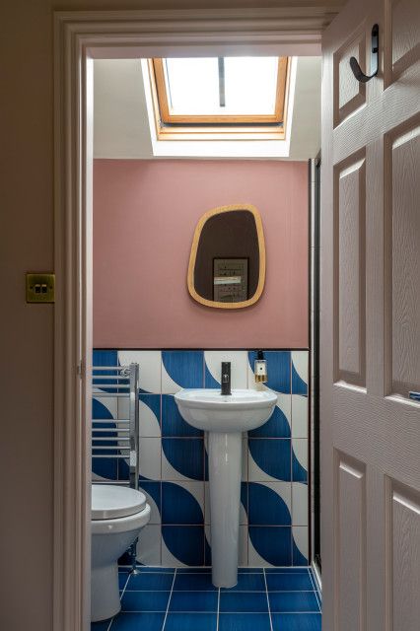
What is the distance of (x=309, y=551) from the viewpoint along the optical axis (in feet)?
10.2

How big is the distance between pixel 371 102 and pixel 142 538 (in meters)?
2.46

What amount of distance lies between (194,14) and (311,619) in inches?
92.4

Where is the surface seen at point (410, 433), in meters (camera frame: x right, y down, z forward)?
(0.43, 0.25, 1.29)

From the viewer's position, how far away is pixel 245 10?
179cm

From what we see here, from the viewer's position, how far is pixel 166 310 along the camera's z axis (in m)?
3.15

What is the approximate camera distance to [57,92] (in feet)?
6.00

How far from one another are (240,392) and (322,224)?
1452 mm

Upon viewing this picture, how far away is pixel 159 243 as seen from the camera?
124 inches

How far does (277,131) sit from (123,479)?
6.48 feet

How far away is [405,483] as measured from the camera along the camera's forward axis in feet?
4.28

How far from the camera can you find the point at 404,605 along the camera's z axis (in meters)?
1.31

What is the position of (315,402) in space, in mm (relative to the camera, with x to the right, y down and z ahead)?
(532, 438, 3035)

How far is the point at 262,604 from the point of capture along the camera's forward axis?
2688 mm

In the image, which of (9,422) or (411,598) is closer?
(411,598)

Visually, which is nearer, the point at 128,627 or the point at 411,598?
the point at 411,598

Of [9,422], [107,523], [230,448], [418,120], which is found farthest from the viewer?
[230,448]

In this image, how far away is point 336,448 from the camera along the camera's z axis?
1.66 m

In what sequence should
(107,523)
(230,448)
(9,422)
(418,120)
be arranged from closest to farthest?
(418,120) < (9,422) < (107,523) < (230,448)

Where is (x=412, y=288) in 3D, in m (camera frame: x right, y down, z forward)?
(0.44, -0.06, 1.31)

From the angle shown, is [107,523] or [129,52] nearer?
[129,52]

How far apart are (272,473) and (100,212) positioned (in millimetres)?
1623

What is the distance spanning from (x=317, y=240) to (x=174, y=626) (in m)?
1.90
